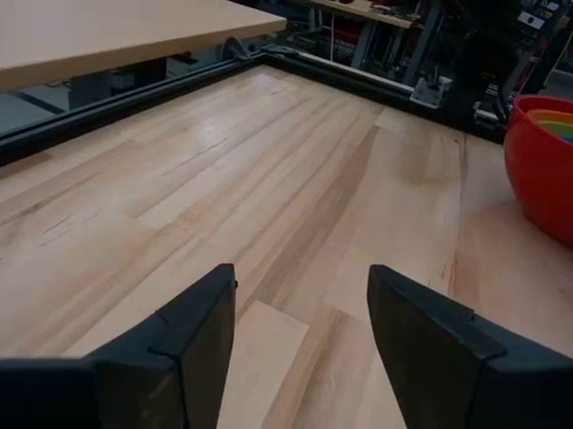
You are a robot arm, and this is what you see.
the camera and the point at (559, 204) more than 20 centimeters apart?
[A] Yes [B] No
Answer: [A]
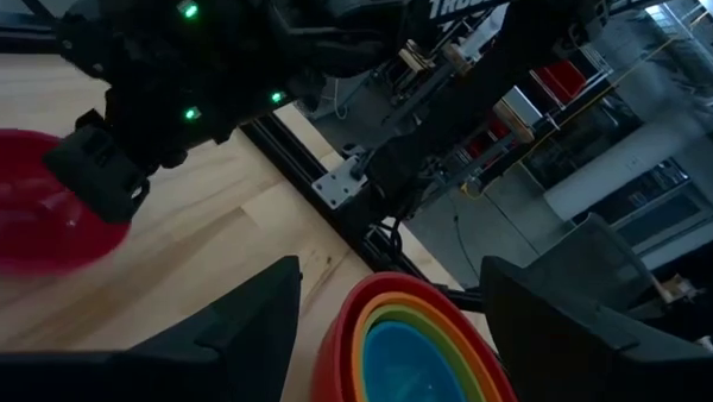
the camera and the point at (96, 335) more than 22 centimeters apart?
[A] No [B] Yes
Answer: [B]
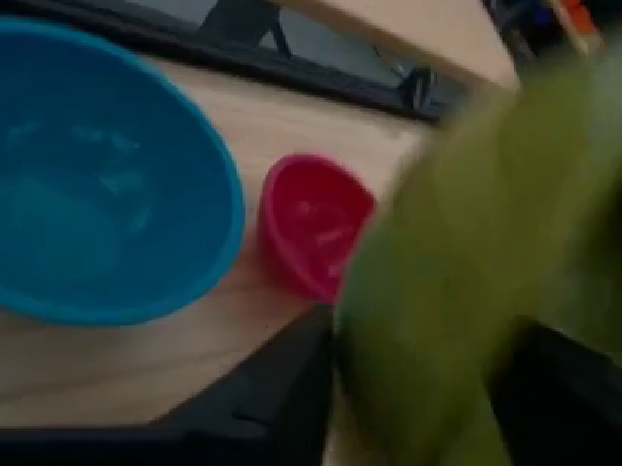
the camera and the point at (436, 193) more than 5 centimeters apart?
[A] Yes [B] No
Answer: [A]
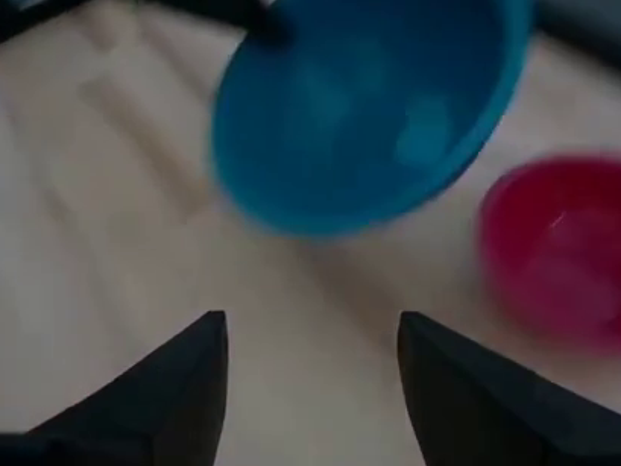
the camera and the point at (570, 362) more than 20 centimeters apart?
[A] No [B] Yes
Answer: [B]
